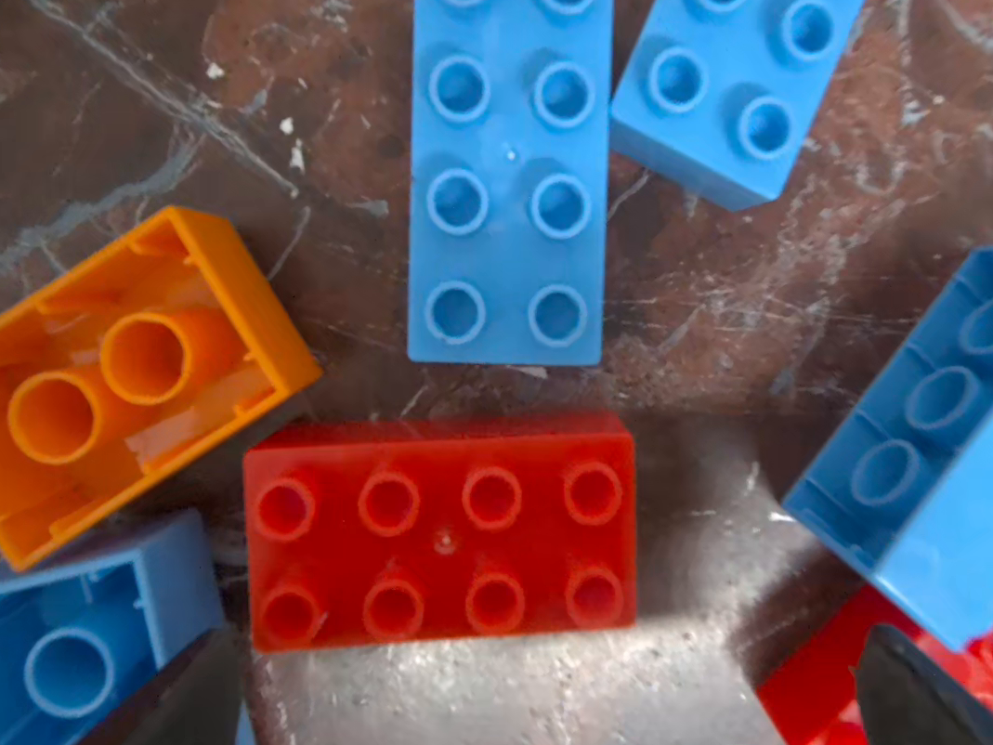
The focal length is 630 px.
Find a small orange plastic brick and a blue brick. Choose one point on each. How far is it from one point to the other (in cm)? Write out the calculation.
Small orange plastic brick: pixel (113, 376), depth ≈ 9.4 cm
Blue brick: pixel (746, 36), depth ≈ 10.3 cm
Offset across the image ≈ 11.1 cm
Depth offset = 10.3 - 9.4 = 0.9 cm
Total distance = √(offset across the image² + depth offset²) = √(11.1² + 0.9²) = 11.1 cm
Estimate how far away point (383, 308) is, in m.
0.119
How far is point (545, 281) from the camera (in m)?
0.102
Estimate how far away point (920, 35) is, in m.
0.124
